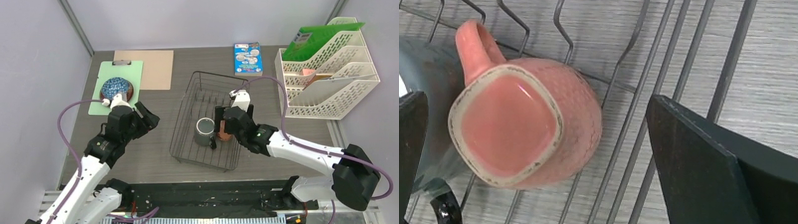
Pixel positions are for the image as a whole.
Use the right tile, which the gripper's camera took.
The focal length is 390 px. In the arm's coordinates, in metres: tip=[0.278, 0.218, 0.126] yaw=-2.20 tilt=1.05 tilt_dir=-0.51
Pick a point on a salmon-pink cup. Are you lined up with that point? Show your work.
Salmon-pink cup: pixel (526, 128)
Going straight down, the gripper lands at: (535, 105)
Offset right in the picture ≈ -0.003 m
Offset up in the picture ≈ -0.010 m
Picture right, in the arm's axes = (cos(yaw), sin(yaw)) = (cos(-2.20), sin(-2.20)) = (-0.589, -0.808)
Picture up, in the arm's axes = (-sin(yaw), cos(yaw)) = (0.808, -0.589)
Move = offset right × picture right + offset up × picture up = -0.003 × (-0.589, -0.808) + (-0.010) × (0.808, -0.589) = (-0.006, 0.008) m
Target = tip + move = (0.278, 0.218) + (-0.006, 0.008) = (0.272, 0.226) m
Distance to move = √((-0.006)² + 0.008²) = 0.010 m
Lined up (within 0.02 m)? 0.010 < 0.02, so yes
